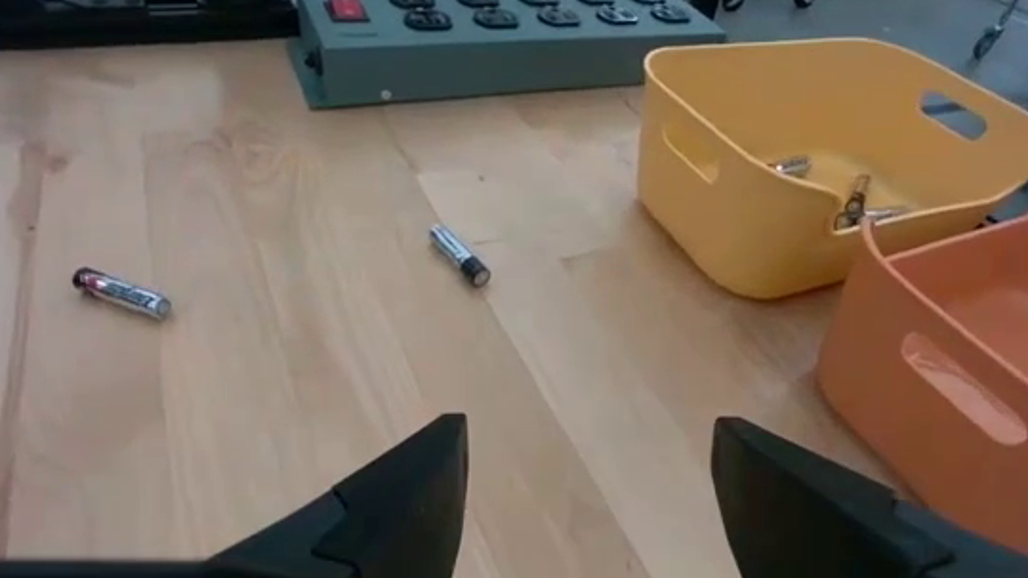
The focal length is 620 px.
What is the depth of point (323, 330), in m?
0.267
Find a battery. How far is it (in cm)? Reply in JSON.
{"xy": [105, 287], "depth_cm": 25.8}
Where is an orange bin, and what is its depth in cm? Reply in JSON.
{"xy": [979, 372], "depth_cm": 19.2}
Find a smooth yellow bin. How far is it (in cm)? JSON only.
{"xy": [754, 103], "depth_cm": 38.3}
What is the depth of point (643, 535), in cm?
21.8
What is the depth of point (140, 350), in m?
0.247
